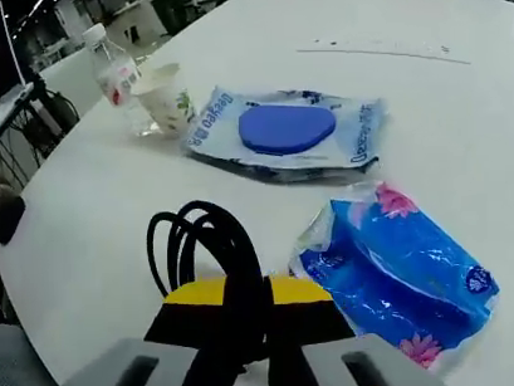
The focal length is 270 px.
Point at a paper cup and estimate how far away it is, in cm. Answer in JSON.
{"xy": [160, 92], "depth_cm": 28.6}
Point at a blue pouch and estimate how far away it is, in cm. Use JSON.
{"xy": [400, 278], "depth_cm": 12.7}
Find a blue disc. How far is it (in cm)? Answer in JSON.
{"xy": [272, 130], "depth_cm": 27.3}
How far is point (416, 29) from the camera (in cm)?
37.4
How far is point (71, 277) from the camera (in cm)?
23.1
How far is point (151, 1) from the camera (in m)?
2.867
